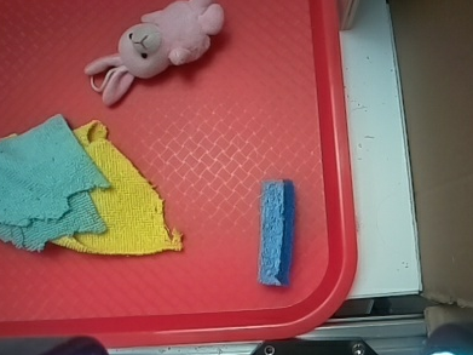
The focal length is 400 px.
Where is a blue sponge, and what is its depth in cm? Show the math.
Location: (276, 232)
Opposite edges: (275, 286), (278, 179)
Apparent size = sqrt((278 - 275)**2 + (286 - 179)**2) = 107 px
Real size ~ 7.4 cm
Distance = focal length * real size / apparent size = 400 * 7.4 / 107 = 27.7 cm
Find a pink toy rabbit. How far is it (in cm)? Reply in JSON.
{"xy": [160, 39], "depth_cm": 27.8}
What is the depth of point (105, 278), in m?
0.29
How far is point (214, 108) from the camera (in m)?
0.30
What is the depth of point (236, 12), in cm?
30.7
